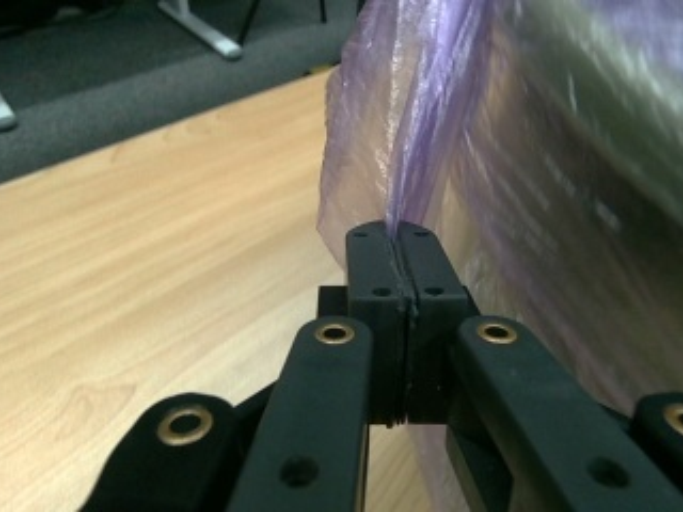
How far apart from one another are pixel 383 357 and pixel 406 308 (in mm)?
10

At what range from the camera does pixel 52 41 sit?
5.351 feet

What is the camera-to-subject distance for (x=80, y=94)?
1.457 m

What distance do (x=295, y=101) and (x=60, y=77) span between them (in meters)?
1.460

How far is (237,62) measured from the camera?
65.99 inches

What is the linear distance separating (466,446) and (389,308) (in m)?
0.026

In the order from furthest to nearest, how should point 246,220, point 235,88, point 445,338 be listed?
point 235,88
point 246,220
point 445,338

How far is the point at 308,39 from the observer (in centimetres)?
185.0

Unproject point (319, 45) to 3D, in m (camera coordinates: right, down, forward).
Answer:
(-0.087, -0.830, 1.826)

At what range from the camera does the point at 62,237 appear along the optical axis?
0.926ft

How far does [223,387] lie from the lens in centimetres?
23.1

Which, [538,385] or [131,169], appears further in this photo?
[131,169]

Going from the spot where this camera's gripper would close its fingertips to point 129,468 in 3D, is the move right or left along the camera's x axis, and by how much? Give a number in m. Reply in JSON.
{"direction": "left", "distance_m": 0.036}

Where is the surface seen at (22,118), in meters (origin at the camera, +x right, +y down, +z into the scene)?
(-0.926, -0.400, 1.353)

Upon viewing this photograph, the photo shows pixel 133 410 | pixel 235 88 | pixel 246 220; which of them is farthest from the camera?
pixel 235 88

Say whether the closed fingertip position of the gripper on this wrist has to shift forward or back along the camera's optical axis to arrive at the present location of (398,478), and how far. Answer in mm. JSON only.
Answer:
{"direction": "forward", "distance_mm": 97}

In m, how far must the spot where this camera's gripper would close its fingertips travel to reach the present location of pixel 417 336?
0.029

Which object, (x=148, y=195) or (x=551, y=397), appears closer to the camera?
(x=551, y=397)

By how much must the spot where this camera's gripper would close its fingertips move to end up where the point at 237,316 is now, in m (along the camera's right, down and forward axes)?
(-0.069, 0.026, 0.144)

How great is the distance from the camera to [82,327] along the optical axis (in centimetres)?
24.5

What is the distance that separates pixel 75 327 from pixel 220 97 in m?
1.430

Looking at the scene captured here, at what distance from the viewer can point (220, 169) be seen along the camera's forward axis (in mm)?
337

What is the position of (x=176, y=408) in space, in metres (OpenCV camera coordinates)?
(-0.022, 0.020, 0.061)

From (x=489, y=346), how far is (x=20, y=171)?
4.773ft

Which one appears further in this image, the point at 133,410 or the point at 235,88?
the point at 235,88

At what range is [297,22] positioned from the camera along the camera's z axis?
192.7cm

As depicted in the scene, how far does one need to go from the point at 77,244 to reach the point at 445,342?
26.5 centimetres
